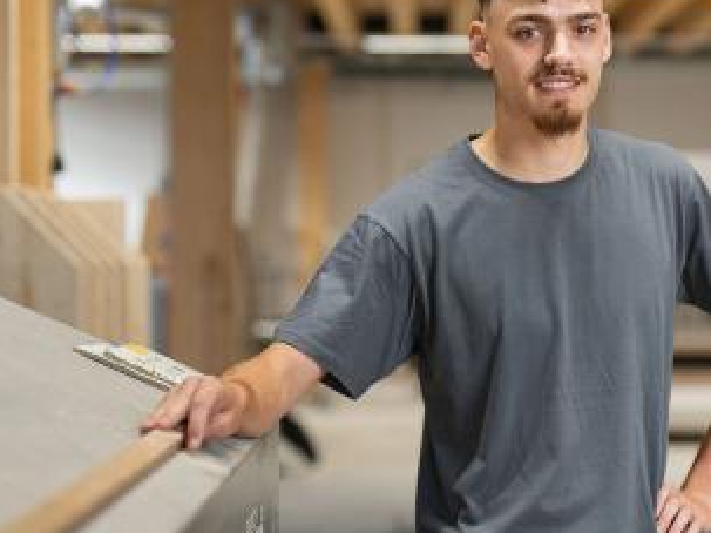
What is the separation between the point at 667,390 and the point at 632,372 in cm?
8

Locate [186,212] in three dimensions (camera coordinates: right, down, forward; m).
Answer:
(-0.94, -0.30, 9.79)

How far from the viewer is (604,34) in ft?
7.02

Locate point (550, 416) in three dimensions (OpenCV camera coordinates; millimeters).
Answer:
(244, 188, 2154)

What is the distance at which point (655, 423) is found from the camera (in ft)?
7.26

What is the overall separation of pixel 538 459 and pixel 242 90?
37.2ft

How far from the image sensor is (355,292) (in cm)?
220

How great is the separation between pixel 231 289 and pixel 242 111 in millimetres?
3744

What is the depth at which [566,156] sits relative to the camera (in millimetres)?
2219

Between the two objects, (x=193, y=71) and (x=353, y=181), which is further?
(x=353, y=181)

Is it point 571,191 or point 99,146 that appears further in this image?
point 99,146

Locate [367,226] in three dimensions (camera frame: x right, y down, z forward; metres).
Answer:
(0.02, -0.05, 2.22)

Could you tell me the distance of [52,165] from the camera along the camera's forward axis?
495 centimetres

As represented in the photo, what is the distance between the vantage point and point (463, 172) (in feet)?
7.31

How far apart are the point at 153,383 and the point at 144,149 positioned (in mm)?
17050

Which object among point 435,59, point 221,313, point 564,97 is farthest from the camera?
point 435,59

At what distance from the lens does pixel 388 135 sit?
18.7 m

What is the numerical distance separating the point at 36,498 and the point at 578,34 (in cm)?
109

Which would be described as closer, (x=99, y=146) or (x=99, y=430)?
(x=99, y=430)

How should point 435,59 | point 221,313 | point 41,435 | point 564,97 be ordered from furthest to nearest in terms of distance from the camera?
point 435,59, point 221,313, point 564,97, point 41,435

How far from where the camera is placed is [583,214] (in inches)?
86.5

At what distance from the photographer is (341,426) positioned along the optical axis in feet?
43.3

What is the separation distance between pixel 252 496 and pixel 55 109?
10.9ft
